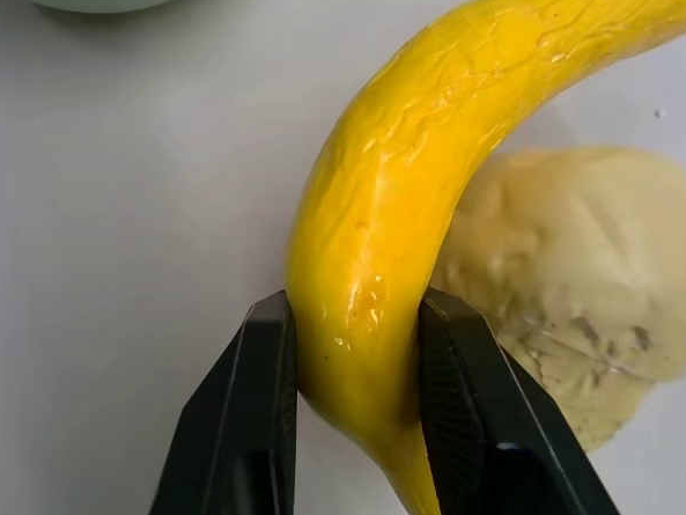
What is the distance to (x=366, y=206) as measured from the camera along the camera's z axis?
7.4 centimetres

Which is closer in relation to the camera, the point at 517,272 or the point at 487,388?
the point at 487,388

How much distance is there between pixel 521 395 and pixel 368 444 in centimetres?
3.1

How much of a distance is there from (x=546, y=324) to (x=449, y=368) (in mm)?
35

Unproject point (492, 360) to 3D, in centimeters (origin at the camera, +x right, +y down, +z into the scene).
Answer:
(2.2, 1.5, 6.8)

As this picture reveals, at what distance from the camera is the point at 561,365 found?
0.096 metres

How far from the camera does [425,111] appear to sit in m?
0.077

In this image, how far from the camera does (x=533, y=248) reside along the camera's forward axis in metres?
0.094

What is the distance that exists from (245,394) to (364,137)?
0.044 metres

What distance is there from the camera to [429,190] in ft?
0.255

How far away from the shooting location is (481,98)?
8.0cm

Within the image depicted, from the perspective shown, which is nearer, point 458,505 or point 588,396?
point 458,505

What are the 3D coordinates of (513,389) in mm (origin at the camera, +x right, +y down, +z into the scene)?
(24, 19, 64)

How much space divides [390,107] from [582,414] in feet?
0.260

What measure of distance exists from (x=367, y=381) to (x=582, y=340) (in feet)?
0.157

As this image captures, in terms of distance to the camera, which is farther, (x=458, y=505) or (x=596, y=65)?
(x=596, y=65)

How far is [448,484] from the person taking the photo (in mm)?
69

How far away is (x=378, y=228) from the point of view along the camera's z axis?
0.074 metres

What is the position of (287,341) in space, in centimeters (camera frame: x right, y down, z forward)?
(-0.9, 1.3, 7.1)

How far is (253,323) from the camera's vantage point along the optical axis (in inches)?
2.84

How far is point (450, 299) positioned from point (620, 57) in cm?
6.2
